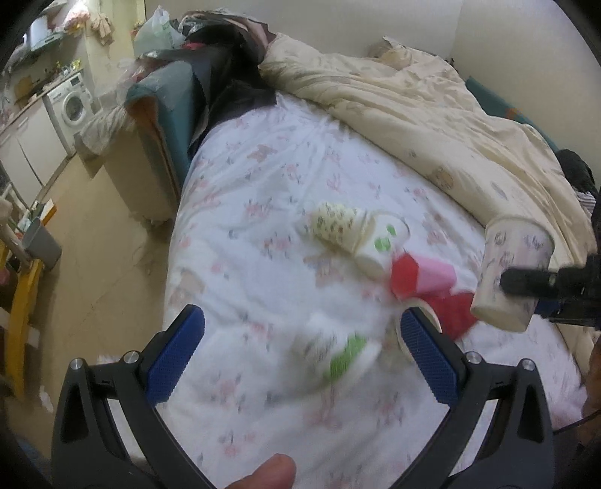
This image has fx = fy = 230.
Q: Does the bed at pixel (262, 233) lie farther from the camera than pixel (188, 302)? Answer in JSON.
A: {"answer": true}
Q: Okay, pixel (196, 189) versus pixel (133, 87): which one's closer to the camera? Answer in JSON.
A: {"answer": "pixel (133, 87)"}
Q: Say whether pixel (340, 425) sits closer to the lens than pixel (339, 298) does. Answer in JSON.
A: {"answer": true}
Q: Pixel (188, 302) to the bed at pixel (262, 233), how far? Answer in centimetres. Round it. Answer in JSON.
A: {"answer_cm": 15}
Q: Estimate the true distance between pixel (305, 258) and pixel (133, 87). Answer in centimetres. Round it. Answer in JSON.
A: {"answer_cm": 40}
